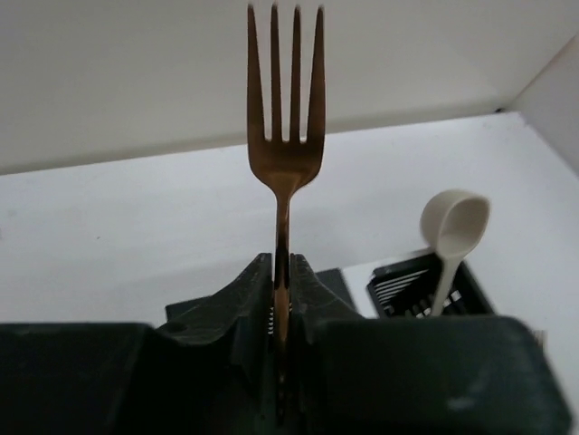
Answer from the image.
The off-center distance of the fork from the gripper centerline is 0.1 inches to the right.
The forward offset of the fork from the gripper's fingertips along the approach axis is 0.9 inches.
